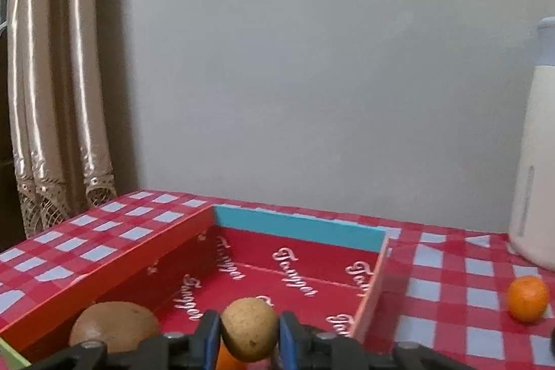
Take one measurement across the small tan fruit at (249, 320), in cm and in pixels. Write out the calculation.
Physical size ~ 2.2 cm
Edge pixels: (247, 297), (253, 362)
Size in pixels = sqrt((253 - 247)**2 + (362 - 297)**2) = 65 px
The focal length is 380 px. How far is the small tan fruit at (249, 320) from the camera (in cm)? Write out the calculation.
Depth = focal length * physical size / size in pixels = 380 * 2.2 / 65 = 12.9 cm
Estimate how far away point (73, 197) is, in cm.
66.2
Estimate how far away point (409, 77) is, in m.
0.434
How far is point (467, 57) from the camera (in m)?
0.387
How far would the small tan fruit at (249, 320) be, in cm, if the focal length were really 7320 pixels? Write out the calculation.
Depth = focal length * physical size / size in pixels = 7320 * 2.2 / 65 = 247.8 cm
